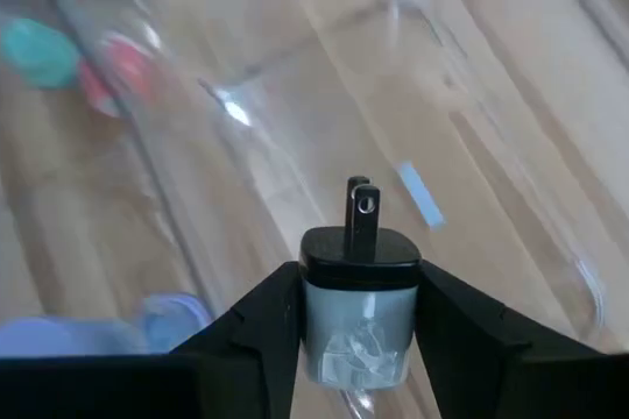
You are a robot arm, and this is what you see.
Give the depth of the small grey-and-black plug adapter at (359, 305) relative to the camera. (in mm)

88

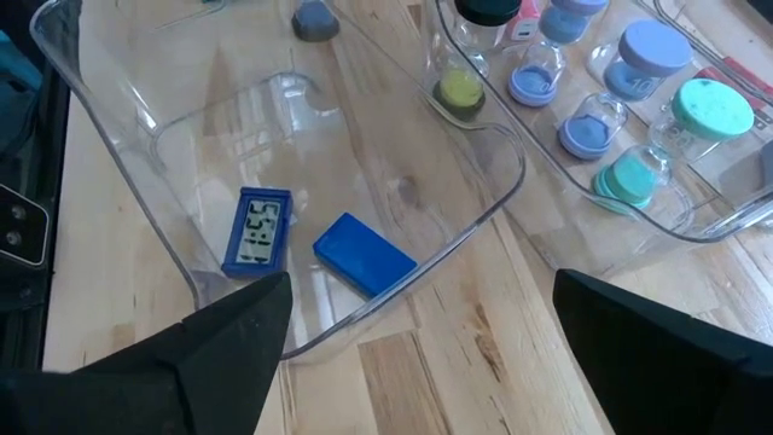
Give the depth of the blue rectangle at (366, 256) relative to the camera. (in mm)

255

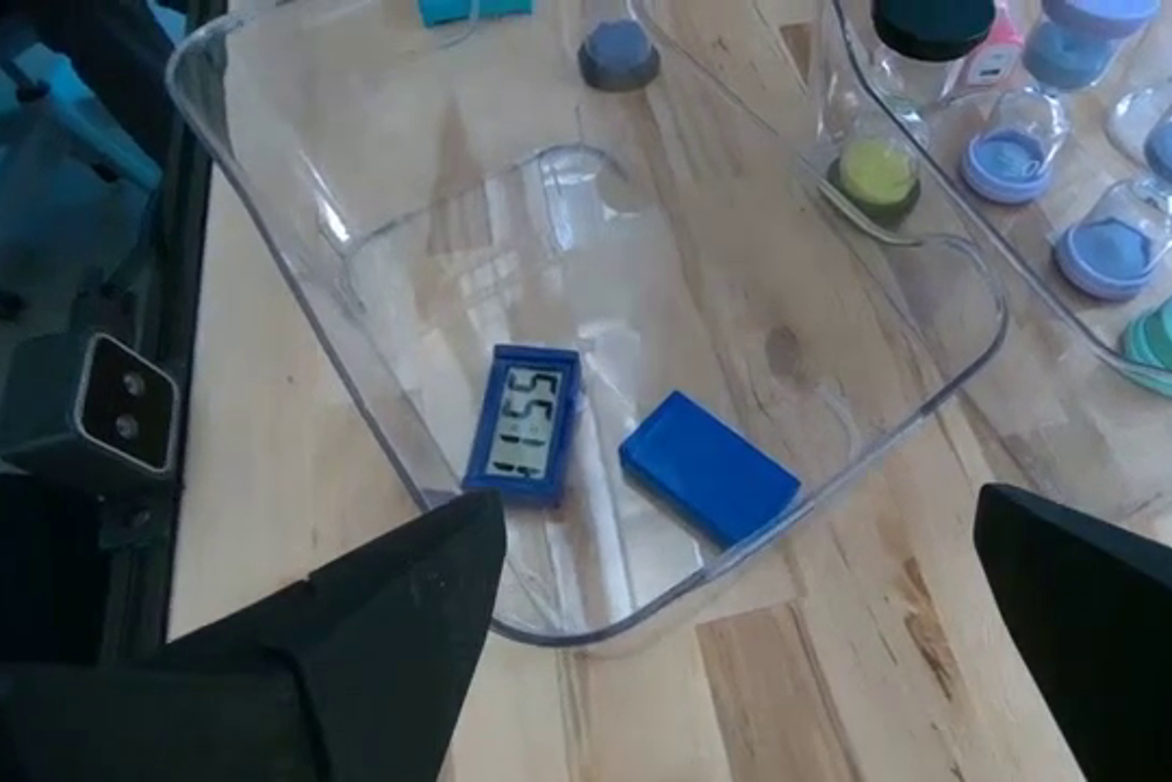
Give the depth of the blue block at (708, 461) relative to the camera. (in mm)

261

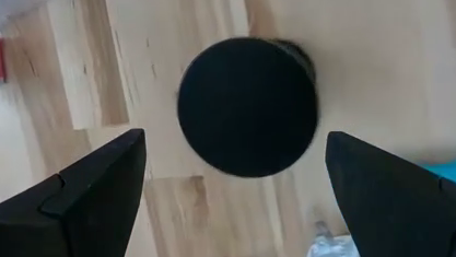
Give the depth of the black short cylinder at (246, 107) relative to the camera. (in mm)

112

